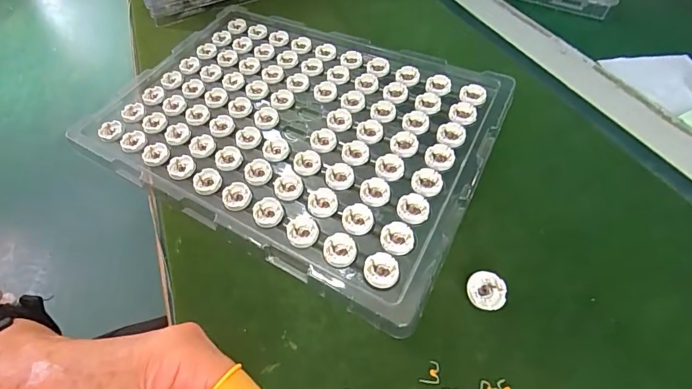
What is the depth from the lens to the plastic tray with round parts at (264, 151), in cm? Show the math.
Edge pixels: (69, 128), (414, 331)
Actual span across the view ≈ 37.7 cm
Apparent span = sqrt((414 - 69)^2 + (331 - 128)^2) = 400 px
Focal length ≈ 400 px
Distance = focal length * actual span / apparent span = 400 * 37.7 / 400 = 37.7 cm
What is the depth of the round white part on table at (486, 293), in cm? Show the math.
Edge pixels: (466, 290), (507, 290)
Actual span across the view ≈ 2.6 cm
Apparent span = 507 - 466 = 41 px
Distance = focal length * actual span / apparent span = 400 * 2.6 / 41 = 25.4 cm
